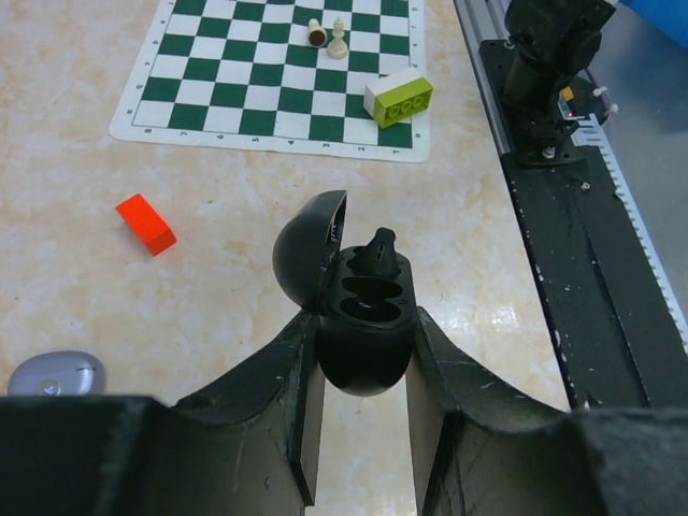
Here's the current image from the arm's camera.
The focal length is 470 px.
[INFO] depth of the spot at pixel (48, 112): 50cm.
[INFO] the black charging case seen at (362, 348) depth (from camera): 10cm.
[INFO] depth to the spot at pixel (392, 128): 51cm.
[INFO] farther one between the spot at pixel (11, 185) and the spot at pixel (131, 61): The spot at pixel (131, 61).
